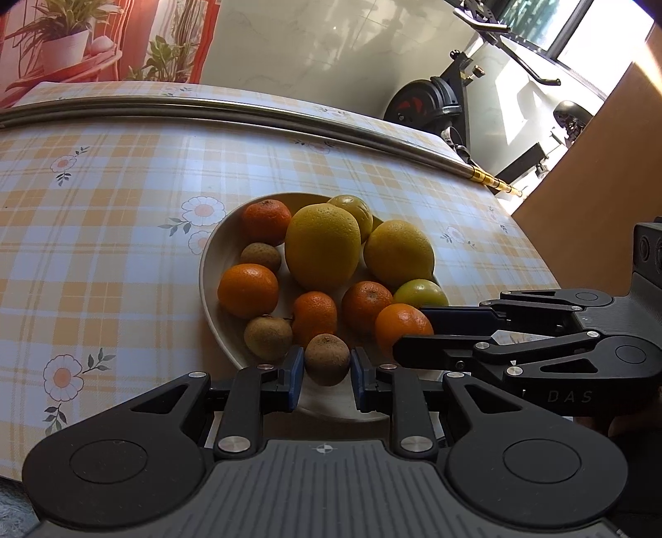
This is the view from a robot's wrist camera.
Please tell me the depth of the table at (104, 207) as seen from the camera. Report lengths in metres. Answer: 0.209 m.
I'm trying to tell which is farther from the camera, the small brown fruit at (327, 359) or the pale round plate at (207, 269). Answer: The pale round plate.
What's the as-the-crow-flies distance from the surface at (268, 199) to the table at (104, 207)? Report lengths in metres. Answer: 0.146 m.
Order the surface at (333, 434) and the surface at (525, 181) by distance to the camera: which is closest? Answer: The surface at (333, 434).
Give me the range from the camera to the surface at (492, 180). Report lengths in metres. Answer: 0.565 m.
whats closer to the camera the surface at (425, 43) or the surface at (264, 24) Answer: The surface at (264, 24).
